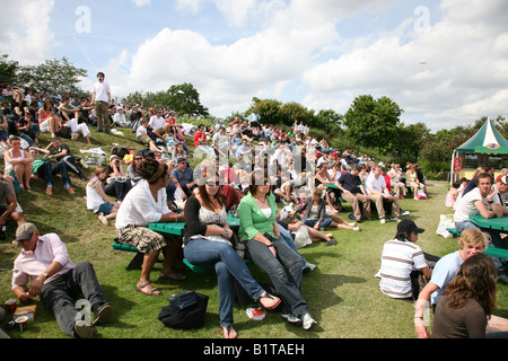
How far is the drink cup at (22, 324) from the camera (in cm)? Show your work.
Edge pixels: (21, 315), (21, 331)
True span ≈ 17.1 cm
Span in the image = 331 - 315 = 16 px
Focal length ≈ 310 px
Depth = focal length · true span / span in the image = 310 · 17.1 / 16 = 331.3 cm
